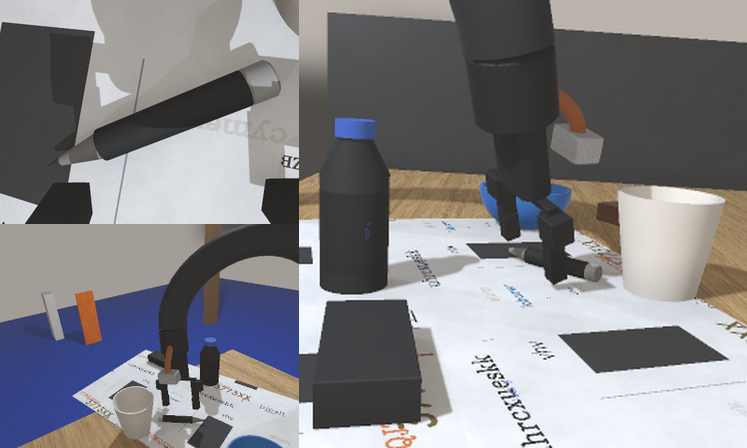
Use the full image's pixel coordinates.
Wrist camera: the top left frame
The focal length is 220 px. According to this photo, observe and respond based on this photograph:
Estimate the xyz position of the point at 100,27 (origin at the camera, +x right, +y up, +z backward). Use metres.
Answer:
(-0.026, 0.044, -0.116)

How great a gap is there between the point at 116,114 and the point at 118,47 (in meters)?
0.034

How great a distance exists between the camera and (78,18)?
0.390 feet

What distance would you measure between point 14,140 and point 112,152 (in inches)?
2.61

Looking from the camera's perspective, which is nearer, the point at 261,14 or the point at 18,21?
the point at 261,14

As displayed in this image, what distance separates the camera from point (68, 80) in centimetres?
11.9

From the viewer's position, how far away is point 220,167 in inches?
3.94

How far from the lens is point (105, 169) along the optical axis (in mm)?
112

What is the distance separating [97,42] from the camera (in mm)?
116

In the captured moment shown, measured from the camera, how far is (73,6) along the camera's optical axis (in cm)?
12.0

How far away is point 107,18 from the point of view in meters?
0.115

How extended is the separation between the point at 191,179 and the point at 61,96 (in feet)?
0.260

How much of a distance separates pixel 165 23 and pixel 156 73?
0.080 ft

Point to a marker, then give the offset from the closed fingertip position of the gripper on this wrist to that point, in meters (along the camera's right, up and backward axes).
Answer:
[177, 114], offset (0.001, 0.031, -0.004)

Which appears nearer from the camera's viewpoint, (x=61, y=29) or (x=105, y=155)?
(x=105, y=155)

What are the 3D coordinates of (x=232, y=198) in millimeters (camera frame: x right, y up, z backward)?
(37, -38, -98)

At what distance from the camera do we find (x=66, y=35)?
0.394 feet

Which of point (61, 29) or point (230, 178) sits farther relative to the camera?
point (61, 29)
